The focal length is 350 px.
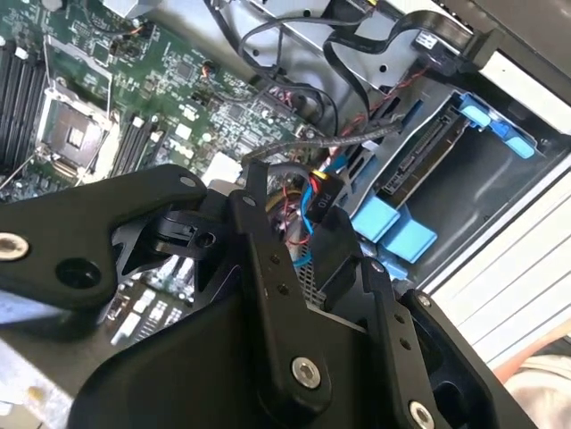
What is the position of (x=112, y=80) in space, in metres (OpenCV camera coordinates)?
(-0.165, -0.127, 0.337)

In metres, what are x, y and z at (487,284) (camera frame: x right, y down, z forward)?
(0.241, 0.085, 0.416)

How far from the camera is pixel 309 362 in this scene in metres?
0.07

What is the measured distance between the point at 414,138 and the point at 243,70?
0.19 m

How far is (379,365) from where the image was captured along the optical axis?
80mm

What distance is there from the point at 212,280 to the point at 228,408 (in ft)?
0.16

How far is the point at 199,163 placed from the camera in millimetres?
366

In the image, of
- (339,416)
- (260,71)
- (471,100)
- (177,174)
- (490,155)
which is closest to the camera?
(339,416)

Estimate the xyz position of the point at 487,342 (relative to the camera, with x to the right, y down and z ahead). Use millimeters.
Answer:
(267, 171, 460)

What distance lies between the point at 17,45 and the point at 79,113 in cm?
7.6

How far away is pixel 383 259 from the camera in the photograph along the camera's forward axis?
23.8 cm

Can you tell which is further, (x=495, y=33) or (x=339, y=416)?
(x=495, y=33)

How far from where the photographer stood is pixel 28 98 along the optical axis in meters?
0.35

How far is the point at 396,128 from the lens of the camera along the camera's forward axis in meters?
0.22

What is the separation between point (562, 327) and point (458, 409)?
48.2 centimetres

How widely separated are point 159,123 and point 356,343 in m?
0.32

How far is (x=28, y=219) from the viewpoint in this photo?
0.07 m

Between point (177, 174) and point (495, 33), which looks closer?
point (177, 174)

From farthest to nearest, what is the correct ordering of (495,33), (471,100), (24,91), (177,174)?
(24,91) → (471,100) → (495,33) → (177,174)

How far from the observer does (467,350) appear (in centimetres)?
9.9

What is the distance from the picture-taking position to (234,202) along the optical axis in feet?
0.36

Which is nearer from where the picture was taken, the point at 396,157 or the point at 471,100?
the point at 471,100

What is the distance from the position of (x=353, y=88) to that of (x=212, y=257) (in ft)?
0.57
